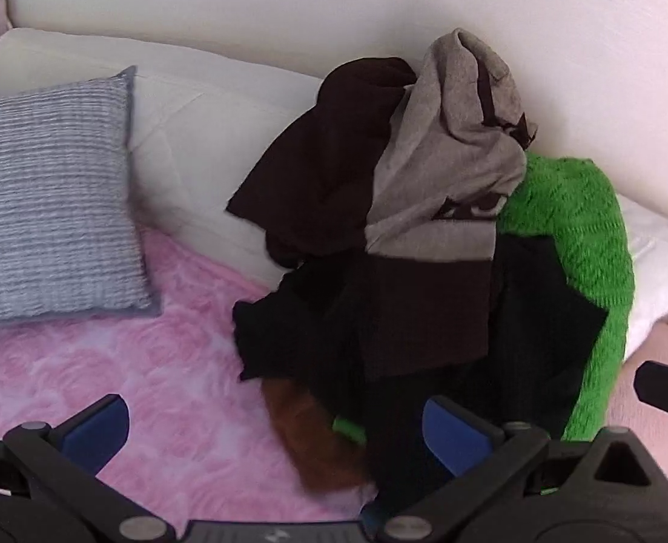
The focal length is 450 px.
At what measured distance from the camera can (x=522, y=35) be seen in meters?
0.456

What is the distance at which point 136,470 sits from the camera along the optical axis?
0.441m

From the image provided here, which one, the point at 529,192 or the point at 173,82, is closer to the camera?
the point at 529,192

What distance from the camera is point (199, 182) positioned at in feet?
1.982

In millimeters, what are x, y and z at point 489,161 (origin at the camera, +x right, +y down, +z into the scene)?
(164, -114, 445)

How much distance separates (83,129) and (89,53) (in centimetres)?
20.9

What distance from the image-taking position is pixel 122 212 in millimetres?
576

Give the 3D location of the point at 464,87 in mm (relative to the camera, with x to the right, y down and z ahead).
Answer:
(148, -202, 456)

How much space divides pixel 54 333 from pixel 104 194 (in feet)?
0.701

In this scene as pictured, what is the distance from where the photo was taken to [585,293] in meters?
0.359

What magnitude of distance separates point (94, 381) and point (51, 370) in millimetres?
76

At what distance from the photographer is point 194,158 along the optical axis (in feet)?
1.934

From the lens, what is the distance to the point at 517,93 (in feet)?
1.542

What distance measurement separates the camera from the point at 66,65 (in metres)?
0.649

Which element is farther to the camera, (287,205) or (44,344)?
(44,344)

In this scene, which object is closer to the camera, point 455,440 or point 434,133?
point 455,440

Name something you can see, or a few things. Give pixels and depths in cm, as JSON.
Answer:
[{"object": "white headboard", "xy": [192, 105], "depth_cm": 56.6}]

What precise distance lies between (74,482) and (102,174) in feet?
1.943
